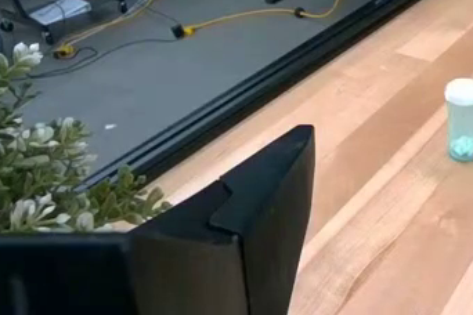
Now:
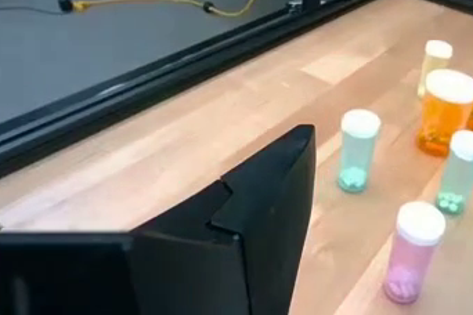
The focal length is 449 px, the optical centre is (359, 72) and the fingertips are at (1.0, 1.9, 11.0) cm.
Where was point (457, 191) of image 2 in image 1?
out of view
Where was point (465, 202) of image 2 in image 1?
out of view
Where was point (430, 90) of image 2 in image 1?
out of view
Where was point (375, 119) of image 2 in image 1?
out of view
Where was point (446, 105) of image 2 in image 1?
out of view
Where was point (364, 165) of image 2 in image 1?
out of view
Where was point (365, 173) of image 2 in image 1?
out of view
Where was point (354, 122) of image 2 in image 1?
[457, 93]
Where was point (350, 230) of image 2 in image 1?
[467, 197]
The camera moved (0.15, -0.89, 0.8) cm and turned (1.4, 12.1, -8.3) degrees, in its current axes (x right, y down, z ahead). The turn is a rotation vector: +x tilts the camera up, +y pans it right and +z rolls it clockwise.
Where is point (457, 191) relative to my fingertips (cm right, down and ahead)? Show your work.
In image 1: out of view, so can't triangulate
Estimated depth: about 32.5 cm
Right of the camera = (x - centre x) * depth / focal length = (457 - 359) * 32.5 / 449 = 7.1 cm
Down from the camera = (y - centre y) * depth / focal length = (191 - 72) * 32.5 / 449 = 8.6 cm
From the fingertips = (right, down, depth) - fingertips = (7.1, 8.6, 32.5) - (1.0, 1.9, 11.0) = (6.1, 6.7, 21.5) cm
Between the fingers? no
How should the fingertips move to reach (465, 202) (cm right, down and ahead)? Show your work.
In image 1: out of view, so can't triangulate
Estimated depth: about 33.2 cm
Right of the camera = (x - centre x) * depth / focal length = (465 - 359) * 33.2 / 449 = 7.8 cm
Down from the camera = (y - centre y) * depth / focal length = (202 - 72) * 33.2 / 449 = 9.6 cm
From the fingertips = (right, down, depth) - fingertips = (7.8, 9.6, 33.2) - (1.0, 1.9, 11.0) = (6.8, 7.7, 22.2) cm
Between the fingers? no
